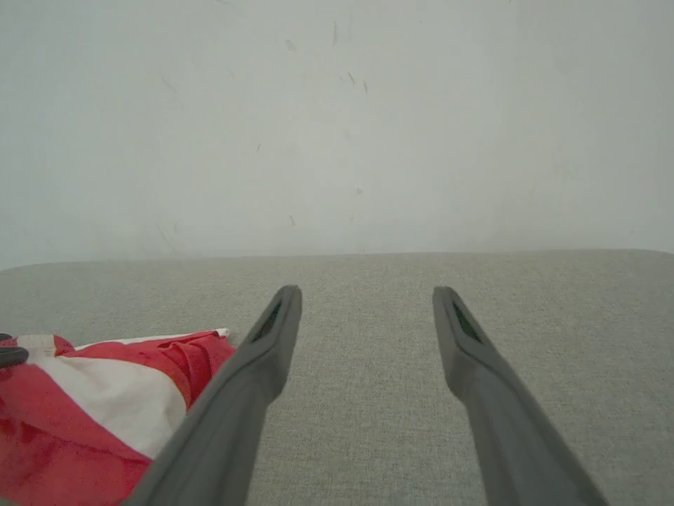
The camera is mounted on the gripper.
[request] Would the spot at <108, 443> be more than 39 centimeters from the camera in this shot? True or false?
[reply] false
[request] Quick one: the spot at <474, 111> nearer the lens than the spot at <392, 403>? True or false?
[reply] false
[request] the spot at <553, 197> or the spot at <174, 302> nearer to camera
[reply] Of the spot at <553, 197> and the spot at <174, 302>, nearest the camera position is the spot at <174, 302>.
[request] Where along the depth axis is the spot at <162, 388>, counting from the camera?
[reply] From the lens, the spot at <162, 388> is about 19.8 centimeters away.
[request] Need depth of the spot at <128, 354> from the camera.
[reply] The camera is separated from the spot at <128, 354> by 22.3 centimeters.
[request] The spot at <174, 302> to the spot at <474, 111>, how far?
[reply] Straight-line distance, the spot at <174, 302> to the spot at <474, 111>: 45.0 centimeters.
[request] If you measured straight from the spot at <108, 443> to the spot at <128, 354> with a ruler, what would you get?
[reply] A string stretched from the spot at <108, 443> to the spot at <128, 354> would measure 5.7 centimeters.
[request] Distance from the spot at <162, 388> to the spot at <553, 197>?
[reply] The distance of the spot at <553, 197> from the spot at <162, 388> is about 54.0 centimeters.
